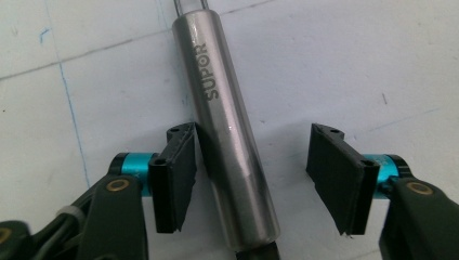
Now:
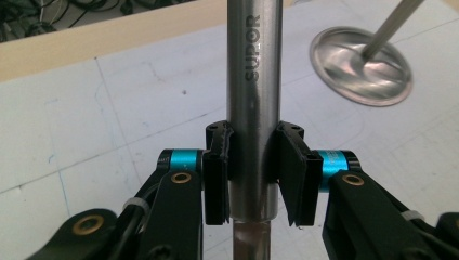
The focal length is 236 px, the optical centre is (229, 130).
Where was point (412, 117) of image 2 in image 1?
out of view
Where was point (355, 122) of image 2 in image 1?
out of view
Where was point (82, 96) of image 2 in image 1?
out of view
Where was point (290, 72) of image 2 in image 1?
out of view
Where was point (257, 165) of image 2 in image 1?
moved
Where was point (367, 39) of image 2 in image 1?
out of view
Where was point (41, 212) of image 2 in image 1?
[33, 138]
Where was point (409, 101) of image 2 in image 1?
out of view
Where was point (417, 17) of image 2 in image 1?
out of view
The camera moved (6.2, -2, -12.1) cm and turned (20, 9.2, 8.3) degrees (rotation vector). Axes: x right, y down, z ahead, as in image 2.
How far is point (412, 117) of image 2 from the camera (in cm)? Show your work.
In image 1: out of view, so can't triangulate
Depth by eye ≈ 29.9 cm
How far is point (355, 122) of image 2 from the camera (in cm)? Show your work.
In image 1: out of view, so can't triangulate
Depth by eye ≈ 28.5 cm
